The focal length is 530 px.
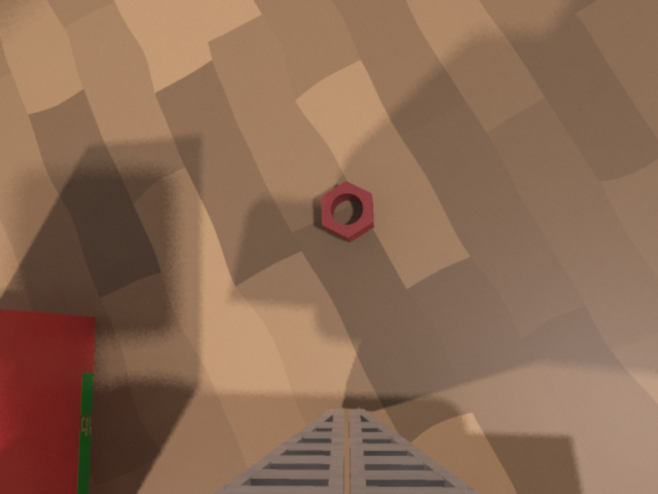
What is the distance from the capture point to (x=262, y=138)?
0.478 ft

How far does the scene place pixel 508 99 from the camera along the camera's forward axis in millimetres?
139

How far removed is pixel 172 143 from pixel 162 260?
3.4 centimetres

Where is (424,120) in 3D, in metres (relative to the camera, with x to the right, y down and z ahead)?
(0.025, -0.034, 0.141)

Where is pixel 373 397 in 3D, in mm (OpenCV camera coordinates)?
(11, 37, 130)

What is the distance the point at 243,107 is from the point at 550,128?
83 mm

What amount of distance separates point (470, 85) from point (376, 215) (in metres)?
0.043

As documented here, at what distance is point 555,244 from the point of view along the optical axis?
131 millimetres

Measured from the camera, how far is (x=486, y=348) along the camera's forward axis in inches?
5.06

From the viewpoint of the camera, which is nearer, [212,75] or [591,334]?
[591,334]

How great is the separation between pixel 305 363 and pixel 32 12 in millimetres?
137

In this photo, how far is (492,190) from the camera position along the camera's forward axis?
0.444ft

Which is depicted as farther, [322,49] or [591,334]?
[322,49]

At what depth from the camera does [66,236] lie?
148mm

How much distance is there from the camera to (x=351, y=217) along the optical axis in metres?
0.139

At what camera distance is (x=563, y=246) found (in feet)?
0.428
